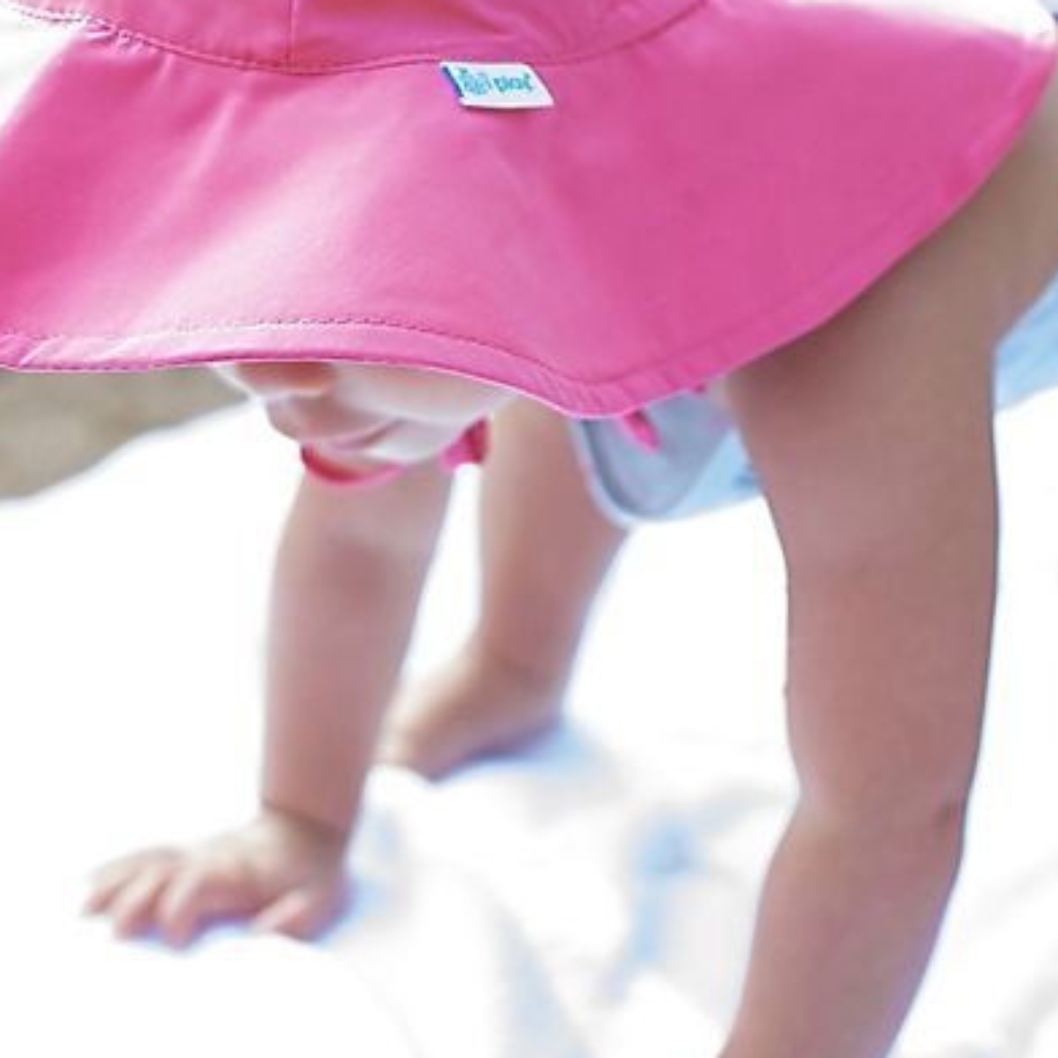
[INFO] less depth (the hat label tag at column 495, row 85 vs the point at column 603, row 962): hat label tag at column 495, row 85
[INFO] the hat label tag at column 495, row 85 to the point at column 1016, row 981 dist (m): 0.38
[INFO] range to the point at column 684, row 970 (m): 1.21
